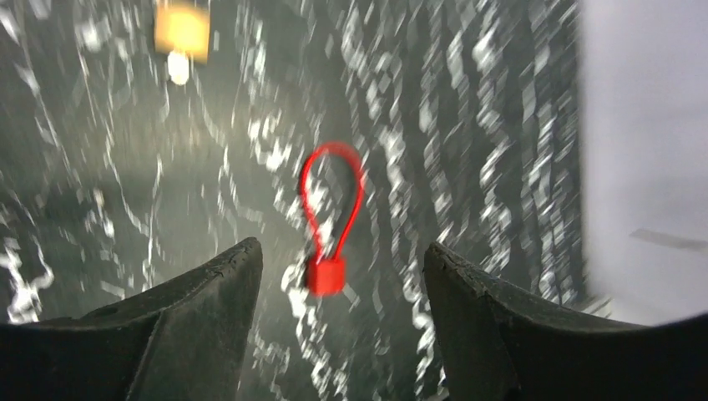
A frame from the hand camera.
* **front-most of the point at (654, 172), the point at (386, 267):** The point at (386, 267).
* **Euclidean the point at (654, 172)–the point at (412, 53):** 45.4 cm.
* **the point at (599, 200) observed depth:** 62.0 cm.
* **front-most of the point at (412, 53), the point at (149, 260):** The point at (149, 260).
